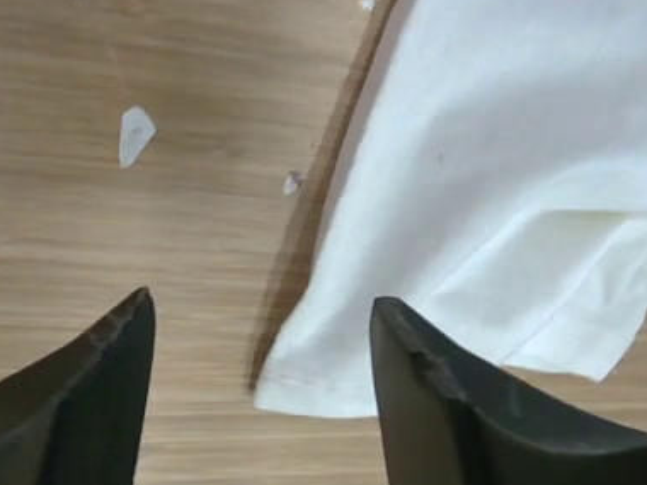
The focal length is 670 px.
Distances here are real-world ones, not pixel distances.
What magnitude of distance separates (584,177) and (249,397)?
0.412ft

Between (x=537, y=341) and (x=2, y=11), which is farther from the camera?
(x=537, y=341)

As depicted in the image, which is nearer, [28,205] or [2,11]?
[2,11]

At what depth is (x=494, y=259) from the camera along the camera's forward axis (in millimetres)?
211

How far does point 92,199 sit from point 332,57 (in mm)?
76

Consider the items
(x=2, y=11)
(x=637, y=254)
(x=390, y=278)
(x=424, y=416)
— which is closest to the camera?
(x=424, y=416)

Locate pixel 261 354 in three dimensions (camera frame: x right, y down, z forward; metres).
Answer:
(-0.021, 0.037, 0.219)

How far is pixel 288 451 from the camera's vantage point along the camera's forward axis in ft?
0.790

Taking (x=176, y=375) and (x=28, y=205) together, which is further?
(x=176, y=375)

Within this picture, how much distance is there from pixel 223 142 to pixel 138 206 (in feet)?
0.098

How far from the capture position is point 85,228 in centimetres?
18.2

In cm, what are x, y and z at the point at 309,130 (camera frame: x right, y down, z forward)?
(-0.4, -3.2, 18.9)

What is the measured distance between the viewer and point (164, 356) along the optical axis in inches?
8.17

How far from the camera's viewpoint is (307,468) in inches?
9.74

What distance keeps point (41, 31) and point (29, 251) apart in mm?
60

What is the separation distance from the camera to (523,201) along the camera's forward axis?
0.202 m

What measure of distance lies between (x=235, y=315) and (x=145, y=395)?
7.3 centimetres

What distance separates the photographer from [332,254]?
0.626 ft

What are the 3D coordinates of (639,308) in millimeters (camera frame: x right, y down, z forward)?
(115, 24, 251)

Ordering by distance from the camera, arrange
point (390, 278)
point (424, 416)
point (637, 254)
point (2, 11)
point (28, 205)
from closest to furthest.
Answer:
point (424, 416)
point (2, 11)
point (28, 205)
point (390, 278)
point (637, 254)

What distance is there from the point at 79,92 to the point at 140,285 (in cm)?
5.9

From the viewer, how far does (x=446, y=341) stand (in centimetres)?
11.5

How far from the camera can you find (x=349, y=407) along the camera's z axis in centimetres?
21.2
